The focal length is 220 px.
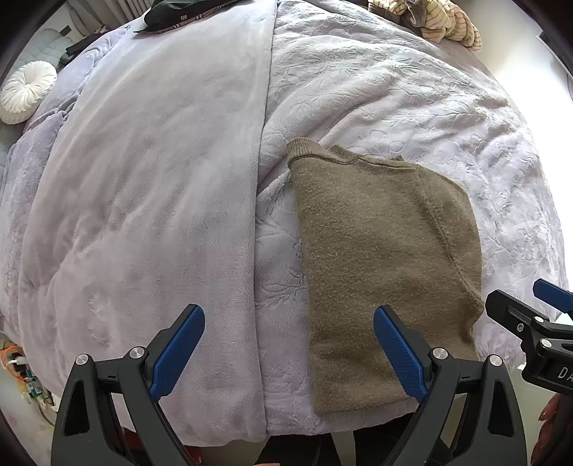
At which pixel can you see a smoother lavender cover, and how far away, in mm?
[143,179], 236 mm

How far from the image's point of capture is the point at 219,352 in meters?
0.193

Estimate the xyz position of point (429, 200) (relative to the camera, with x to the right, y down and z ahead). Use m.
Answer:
(0.151, -0.046, 0.197)

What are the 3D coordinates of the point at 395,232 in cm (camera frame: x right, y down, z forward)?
(10.4, -1.0, 19.4)

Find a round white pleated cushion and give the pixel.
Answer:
[26,91]

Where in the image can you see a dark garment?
(178,14)

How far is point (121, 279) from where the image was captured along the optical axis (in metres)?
0.204

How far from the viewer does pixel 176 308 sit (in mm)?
203

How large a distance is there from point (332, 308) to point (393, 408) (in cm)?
15.7

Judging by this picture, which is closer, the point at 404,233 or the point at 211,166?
the point at 404,233

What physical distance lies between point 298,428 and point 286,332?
0.114 meters

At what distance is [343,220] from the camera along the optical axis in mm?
188

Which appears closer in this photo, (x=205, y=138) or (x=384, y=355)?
(x=384, y=355)

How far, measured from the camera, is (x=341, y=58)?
10.82 inches

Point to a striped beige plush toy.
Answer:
(436,19)

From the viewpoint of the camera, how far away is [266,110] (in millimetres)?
264

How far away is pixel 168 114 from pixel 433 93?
0.448 m

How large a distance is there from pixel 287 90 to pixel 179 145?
0.573 ft

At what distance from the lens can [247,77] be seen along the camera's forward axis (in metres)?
0.272

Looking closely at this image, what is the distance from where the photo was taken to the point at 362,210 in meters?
0.196
